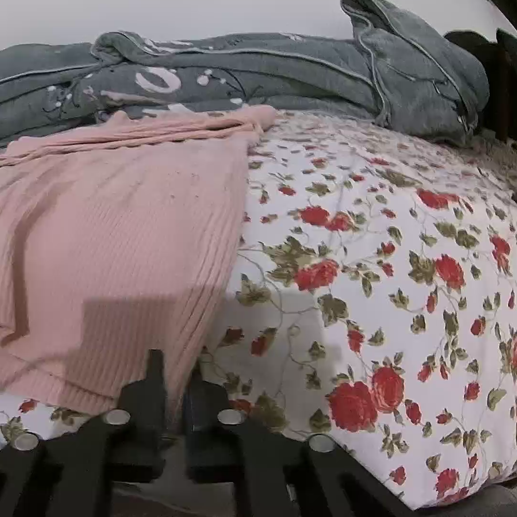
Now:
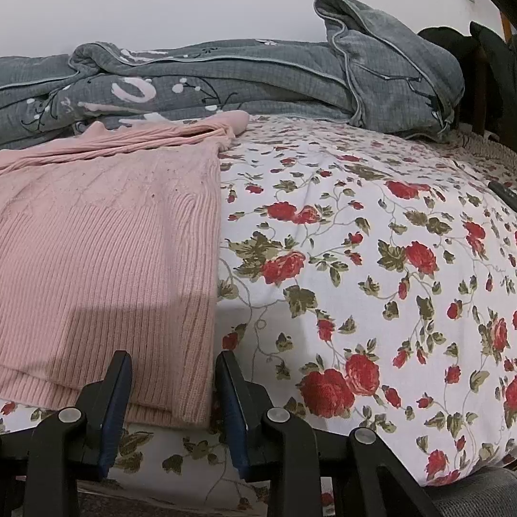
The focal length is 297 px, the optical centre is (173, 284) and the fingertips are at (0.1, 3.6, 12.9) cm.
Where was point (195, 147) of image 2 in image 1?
[222, 142]
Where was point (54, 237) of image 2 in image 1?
[77, 228]
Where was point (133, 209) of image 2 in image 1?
[163, 204]
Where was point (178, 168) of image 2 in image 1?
[205, 164]
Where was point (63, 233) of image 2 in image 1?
[85, 224]
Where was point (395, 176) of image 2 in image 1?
[424, 183]
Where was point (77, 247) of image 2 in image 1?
[99, 239]
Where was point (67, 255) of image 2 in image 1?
[88, 246]
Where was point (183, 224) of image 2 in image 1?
[210, 223]
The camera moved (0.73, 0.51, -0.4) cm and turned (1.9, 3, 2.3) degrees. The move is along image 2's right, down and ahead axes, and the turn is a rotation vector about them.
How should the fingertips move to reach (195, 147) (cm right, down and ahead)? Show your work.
Match in image 1: (222, 142)
Lens distortion: too large to triangulate
Depth ≈ 24.4 cm
Right of the camera ≈ 1.9 cm
Down from the camera ≈ -12.2 cm
From the fingertips = (right, down, depth) - fingertips = (1.9, -12.2, 24.4) - (0.1, 3.6, 12.9) = (1.8, -15.8, 11.5) cm
Between the fingers? no
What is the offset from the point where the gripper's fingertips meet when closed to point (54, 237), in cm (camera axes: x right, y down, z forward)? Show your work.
Match in image 1: (77, 228)
Lens distortion: small
Corrected for the turn = (77, 228) rotated by (-1.9, -3, -2.3) degrees = (58, 241)
Disparity in x = 58 - 54 = 4 px, too small to triangulate
Depth ≈ 16.3 cm
Right of the camera ≈ -7.0 cm
Down from the camera ≈ -2.8 cm
From the fingertips = (right, down, depth) - fingertips = (-7.0, -2.8, 16.3) - (0.1, 3.6, 12.9) = (-7.1, -6.4, 3.4) cm
Between the fingers? no
